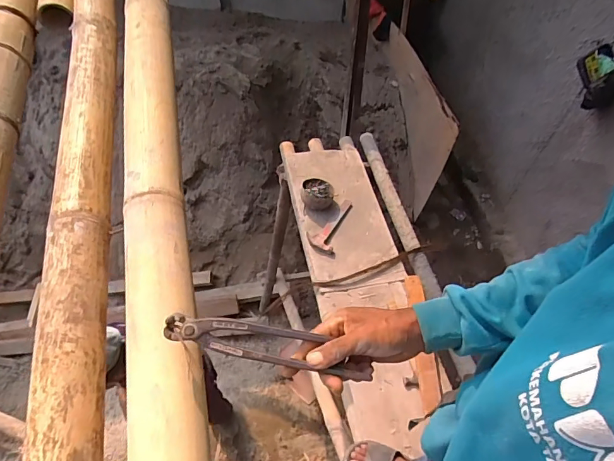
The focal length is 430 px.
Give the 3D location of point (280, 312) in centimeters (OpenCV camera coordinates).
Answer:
(-17.5, 55.3, 290.1)

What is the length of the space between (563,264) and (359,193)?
137.8 centimetres

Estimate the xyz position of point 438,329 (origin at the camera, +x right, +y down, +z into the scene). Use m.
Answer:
(0.133, 0.100, 0.431)

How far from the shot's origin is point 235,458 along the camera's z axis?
2.379 metres

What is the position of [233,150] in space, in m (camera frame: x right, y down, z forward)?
(-0.491, -0.534, 2.895)

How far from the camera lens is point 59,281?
524 millimetres

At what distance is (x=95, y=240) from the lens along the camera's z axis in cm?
57.0

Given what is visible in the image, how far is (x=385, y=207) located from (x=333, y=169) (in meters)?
0.277

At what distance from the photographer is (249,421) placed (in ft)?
8.047

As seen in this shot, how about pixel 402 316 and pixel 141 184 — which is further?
pixel 141 184

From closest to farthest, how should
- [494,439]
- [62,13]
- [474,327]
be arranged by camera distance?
[494,439] → [474,327] → [62,13]

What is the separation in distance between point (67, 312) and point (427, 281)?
1282 millimetres

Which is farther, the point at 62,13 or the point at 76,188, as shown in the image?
the point at 62,13

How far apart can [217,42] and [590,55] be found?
2.038 meters

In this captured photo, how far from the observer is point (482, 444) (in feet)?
1.200

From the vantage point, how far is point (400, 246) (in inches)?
65.36

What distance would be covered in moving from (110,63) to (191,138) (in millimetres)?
2062

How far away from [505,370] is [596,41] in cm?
243.3

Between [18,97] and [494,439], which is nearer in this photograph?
[494,439]

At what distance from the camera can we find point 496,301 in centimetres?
42.4

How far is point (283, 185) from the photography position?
6.438ft

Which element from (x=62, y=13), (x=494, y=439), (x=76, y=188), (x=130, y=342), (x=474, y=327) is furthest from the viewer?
(x=62, y=13)

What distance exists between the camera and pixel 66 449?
1.437ft
